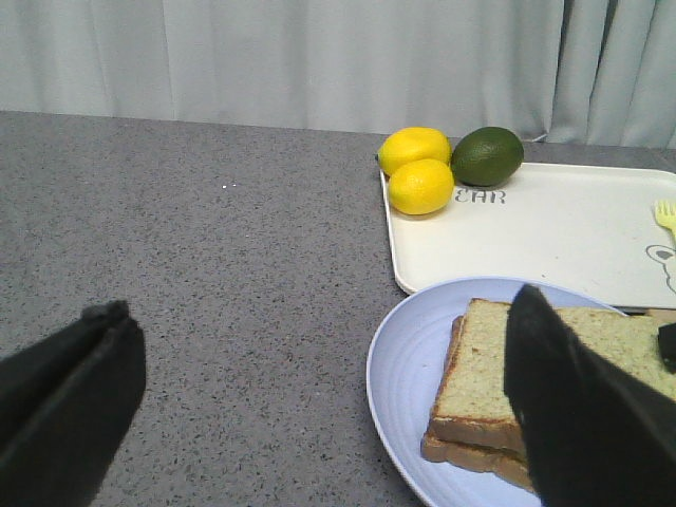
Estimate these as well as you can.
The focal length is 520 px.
camera depth of the point at <364, 120> = 73.7 centimeters
farther from lens, the point at <123, 355> or the point at <465, 409> = The point at <465, 409>
estimated depth of the point at <193, 18> = 64.9 centimeters
real distance the point at <193, 18> to the point at <407, 295> = 44.9 centimeters
depth of the point at <388, 440> = 29.2 centimeters
line length the point at <621, 132> to the point at <364, 120> = 36.6 centimeters
nearer to lens (the point at <621, 132> / the point at <407, 295>) = The point at <407, 295>
